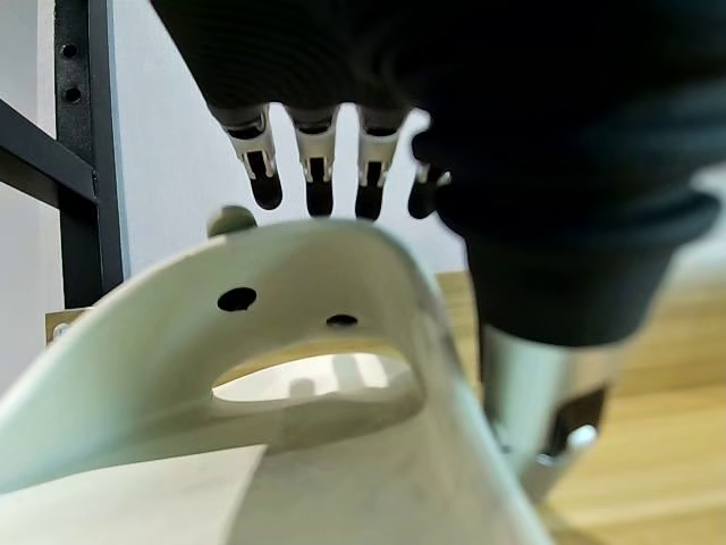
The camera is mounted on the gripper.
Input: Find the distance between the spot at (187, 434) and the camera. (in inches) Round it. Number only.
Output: 4
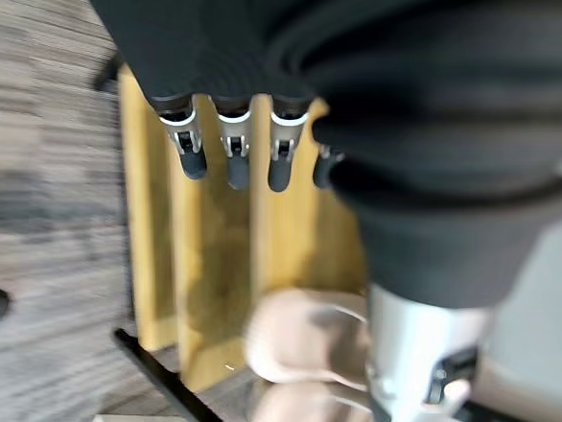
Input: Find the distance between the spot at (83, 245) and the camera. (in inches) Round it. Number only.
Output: 24
